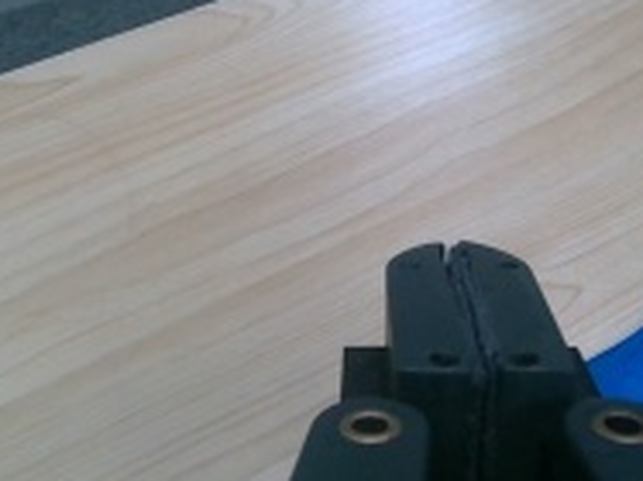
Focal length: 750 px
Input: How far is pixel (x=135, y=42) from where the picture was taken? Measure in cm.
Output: Pixel (x=135, y=42) lies at roughly 30.2 centimetres from the camera.
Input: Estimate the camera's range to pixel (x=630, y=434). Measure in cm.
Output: From where the picture was taken, pixel (x=630, y=434) is about 7.2 centimetres away.
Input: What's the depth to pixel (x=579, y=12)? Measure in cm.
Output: Seen from the camera, pixel (x=579, y=12) lies at a depth of 30.5 centimetres.
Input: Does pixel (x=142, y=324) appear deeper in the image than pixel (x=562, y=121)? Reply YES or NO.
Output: NO
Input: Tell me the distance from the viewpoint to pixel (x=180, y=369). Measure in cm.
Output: Seen from the camera, pixel (x=180, y=369) lies at a depth of 21.4 centimetres.
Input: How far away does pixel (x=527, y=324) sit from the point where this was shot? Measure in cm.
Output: In camera coordinates, pixel (x=527, y=324) has a depth of 9.1 centimetres.
